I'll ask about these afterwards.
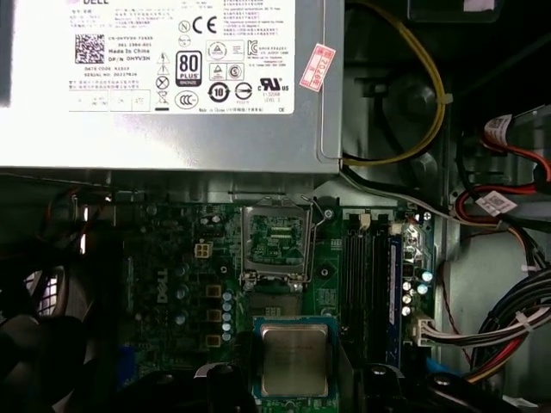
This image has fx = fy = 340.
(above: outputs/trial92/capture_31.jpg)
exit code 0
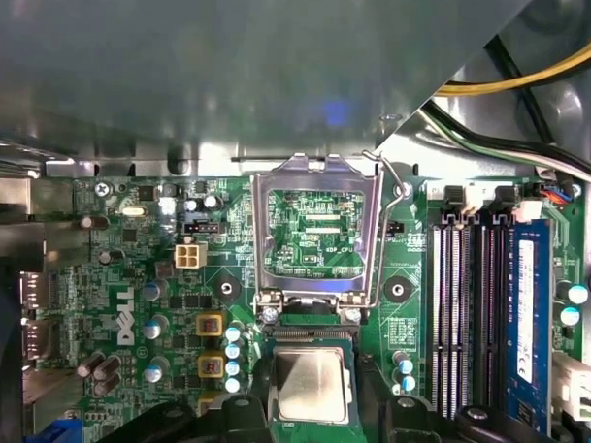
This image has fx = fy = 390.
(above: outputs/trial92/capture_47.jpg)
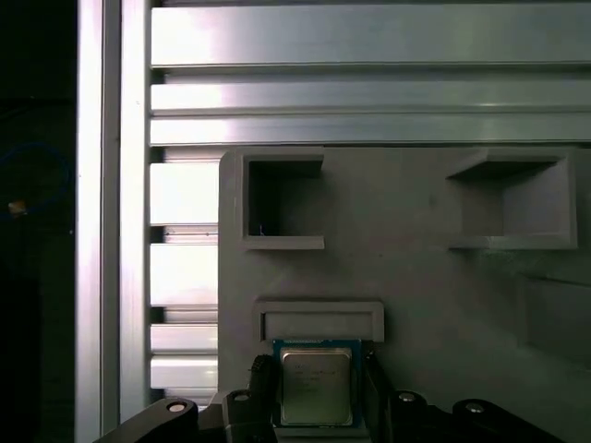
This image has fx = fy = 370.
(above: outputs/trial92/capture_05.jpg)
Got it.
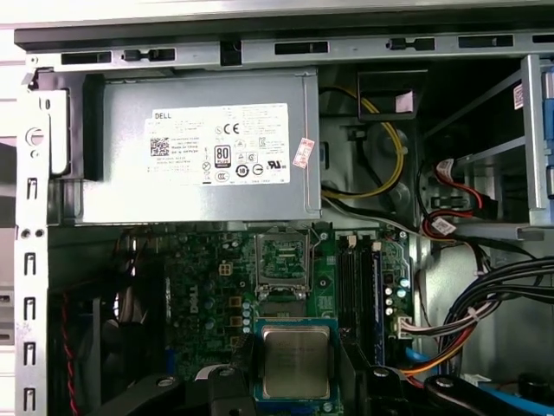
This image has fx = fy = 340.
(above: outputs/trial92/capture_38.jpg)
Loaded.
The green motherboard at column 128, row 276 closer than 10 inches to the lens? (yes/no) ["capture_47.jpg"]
Yes.
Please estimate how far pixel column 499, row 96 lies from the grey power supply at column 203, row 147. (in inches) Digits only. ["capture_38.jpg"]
7.0
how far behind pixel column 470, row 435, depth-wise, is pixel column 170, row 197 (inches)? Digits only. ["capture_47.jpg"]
2.9
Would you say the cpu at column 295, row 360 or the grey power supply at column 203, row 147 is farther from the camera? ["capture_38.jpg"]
grey power supply
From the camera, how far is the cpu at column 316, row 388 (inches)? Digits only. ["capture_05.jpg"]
5.7
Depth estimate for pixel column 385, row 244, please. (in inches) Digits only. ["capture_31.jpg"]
9.6
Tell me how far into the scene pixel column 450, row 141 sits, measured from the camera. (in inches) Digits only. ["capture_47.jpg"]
6.3
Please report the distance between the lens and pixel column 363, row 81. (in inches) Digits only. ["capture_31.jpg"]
10.3
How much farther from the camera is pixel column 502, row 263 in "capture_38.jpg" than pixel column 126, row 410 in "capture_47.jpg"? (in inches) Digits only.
3.8
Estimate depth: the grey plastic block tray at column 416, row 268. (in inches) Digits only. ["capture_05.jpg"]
6.8
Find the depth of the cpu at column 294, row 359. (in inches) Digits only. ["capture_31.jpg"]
5.9
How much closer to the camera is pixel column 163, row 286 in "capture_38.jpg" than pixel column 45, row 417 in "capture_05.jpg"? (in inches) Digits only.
29.4
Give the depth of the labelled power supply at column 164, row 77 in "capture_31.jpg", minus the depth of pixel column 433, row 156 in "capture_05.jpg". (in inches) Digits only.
-2.4
